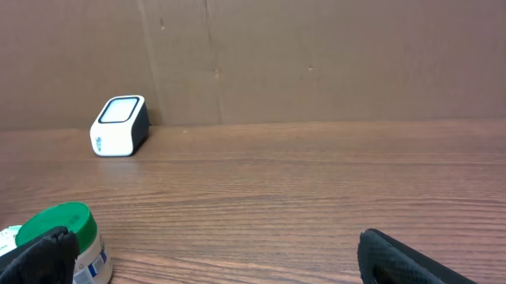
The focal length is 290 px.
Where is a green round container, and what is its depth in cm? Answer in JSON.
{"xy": [70, 215], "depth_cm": 27.5}
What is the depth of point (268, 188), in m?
0.420
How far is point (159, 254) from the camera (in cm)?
33.0
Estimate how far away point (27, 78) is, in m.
0.730
